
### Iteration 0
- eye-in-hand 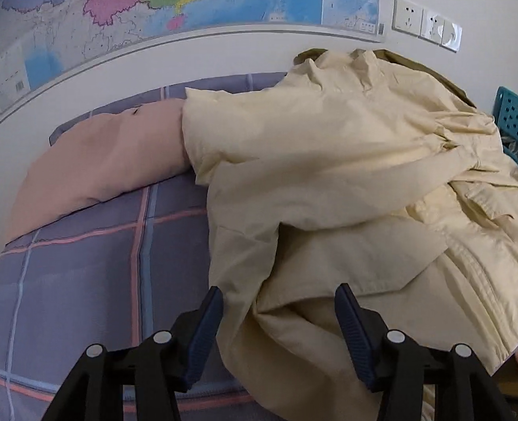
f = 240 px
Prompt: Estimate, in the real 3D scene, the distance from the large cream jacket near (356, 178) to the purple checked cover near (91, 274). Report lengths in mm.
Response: 245


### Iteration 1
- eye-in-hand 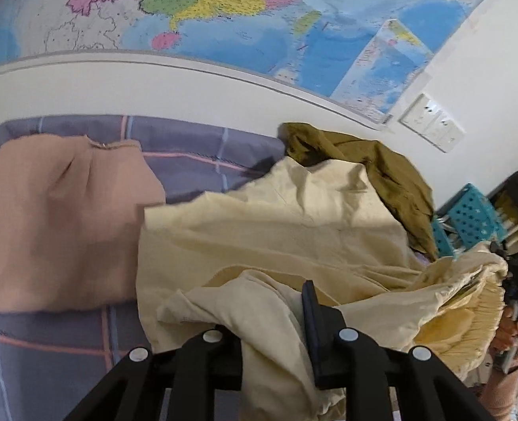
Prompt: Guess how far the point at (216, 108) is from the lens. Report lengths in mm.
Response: 361

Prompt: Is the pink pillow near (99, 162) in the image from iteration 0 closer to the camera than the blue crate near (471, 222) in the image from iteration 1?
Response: Yes.


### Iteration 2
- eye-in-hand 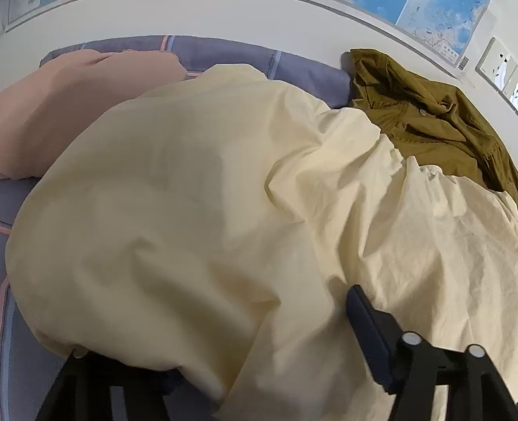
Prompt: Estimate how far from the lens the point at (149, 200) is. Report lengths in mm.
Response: 92

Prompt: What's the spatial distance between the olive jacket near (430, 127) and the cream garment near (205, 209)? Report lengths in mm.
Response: 321

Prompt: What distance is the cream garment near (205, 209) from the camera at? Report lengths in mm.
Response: 97

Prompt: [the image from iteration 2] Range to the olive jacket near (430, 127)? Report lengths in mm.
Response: 258


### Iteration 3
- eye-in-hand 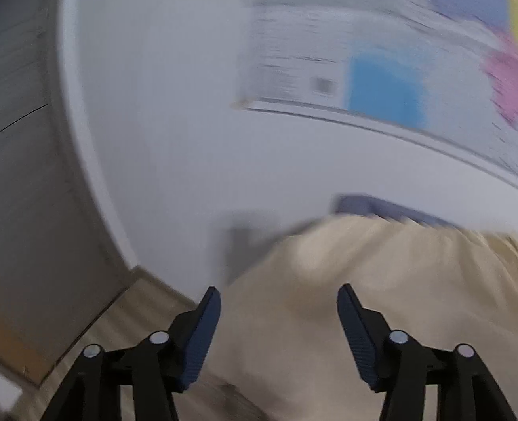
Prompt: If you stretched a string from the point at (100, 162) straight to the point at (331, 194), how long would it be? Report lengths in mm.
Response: 858

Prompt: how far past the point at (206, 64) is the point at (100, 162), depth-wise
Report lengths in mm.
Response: 424

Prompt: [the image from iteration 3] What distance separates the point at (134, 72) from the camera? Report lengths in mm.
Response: 463

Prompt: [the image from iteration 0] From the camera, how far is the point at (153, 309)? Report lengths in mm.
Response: 163

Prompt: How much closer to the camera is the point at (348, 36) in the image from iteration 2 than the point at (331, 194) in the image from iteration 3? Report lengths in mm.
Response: 105

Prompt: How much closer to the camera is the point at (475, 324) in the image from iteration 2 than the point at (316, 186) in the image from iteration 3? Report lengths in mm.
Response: 285

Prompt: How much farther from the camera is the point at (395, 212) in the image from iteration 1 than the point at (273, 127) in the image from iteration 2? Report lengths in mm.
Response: 296

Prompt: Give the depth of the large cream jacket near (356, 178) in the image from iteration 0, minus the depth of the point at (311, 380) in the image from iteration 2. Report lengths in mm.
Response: 100

